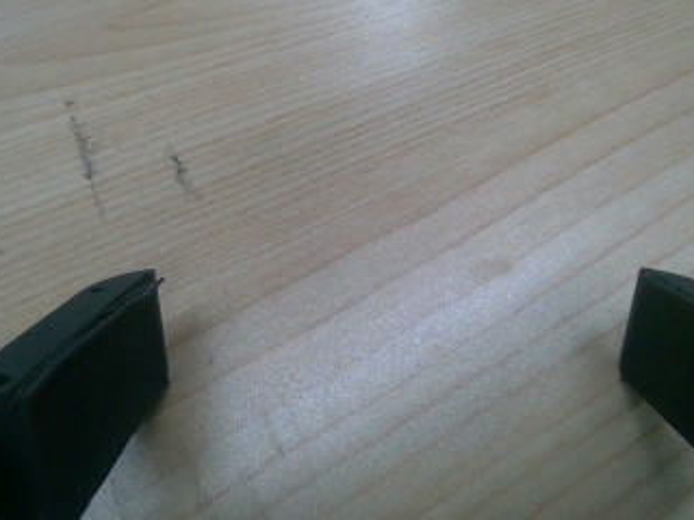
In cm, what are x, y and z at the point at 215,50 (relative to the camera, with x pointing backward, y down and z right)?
(-13.8, -6.2, -3.9)

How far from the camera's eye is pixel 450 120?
12.5 centimetres

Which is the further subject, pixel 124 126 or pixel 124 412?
pixel 124 126

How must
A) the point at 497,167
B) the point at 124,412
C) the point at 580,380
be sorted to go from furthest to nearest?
1. the point at 497,167
2. the point at 580,380
3. the point at 124,412

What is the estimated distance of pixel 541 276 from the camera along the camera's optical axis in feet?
0.346

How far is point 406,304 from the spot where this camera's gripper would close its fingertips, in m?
0.012

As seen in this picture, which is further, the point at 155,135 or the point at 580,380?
the point at 155,135

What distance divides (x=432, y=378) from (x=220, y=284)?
5.0 centimetres

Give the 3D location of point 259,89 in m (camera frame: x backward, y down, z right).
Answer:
(-0.131, -0.047, -0.024)

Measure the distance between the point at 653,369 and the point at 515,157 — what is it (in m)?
0.061

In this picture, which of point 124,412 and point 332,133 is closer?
point 124,412

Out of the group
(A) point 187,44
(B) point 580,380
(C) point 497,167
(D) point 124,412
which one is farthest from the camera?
(A) point 187,44

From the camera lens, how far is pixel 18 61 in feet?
0.446

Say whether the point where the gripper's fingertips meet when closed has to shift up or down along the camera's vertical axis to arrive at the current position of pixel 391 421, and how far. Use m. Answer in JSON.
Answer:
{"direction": "down", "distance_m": 0.024}

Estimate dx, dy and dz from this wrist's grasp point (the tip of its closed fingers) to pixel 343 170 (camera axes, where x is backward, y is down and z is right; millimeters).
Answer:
(-5, -30, -10)

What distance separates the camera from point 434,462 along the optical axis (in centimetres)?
8.9

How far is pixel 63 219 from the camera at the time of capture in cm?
11.2

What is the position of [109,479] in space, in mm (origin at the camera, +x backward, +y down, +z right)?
(-87, 41, -45)

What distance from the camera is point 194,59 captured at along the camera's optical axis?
0.446 feet

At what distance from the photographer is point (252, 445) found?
0.090 meters

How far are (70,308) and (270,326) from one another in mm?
40

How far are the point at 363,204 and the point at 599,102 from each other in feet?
0.240

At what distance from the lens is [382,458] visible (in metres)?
0.089

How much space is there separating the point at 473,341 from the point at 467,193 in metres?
0.037

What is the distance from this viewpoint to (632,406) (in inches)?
3.66

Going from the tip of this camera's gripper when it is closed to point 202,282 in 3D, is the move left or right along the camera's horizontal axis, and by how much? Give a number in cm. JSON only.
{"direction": "left", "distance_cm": 4.1}

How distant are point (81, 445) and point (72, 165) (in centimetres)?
8.2
